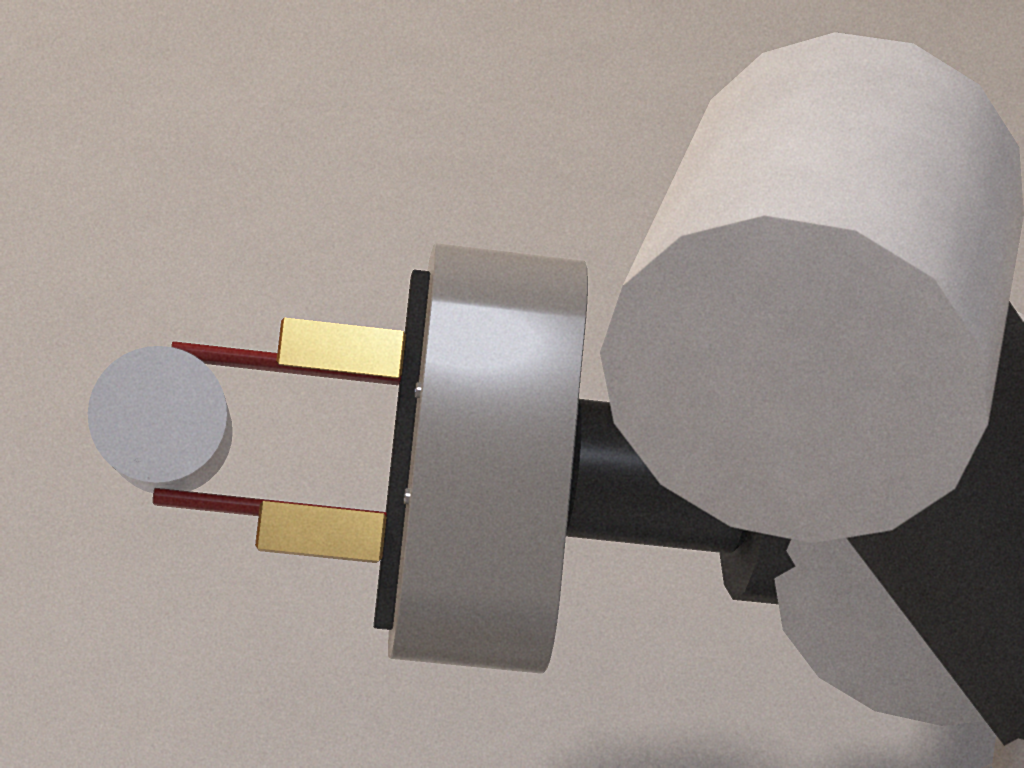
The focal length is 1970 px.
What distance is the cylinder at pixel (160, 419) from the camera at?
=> 614 millimeters
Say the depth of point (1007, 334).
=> 524 millimeters
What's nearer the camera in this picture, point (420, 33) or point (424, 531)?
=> Point (424, 531)
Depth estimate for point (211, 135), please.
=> 1107 millimeters
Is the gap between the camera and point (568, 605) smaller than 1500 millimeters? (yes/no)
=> Yes
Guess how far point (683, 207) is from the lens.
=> 502 millimeters
